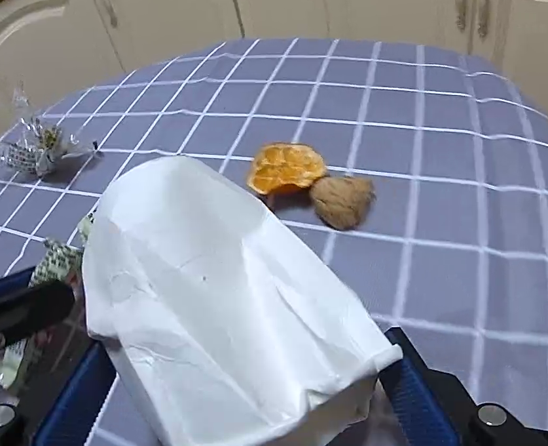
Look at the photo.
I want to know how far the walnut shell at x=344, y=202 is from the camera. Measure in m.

0.173 m

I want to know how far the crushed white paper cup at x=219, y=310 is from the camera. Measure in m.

0.093 m

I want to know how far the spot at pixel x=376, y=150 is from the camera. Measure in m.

0.207 m

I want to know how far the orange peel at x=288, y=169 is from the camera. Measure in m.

0.193 m

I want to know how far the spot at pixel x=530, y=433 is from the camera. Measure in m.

0.064 m

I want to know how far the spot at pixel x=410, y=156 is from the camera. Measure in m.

0.200 m

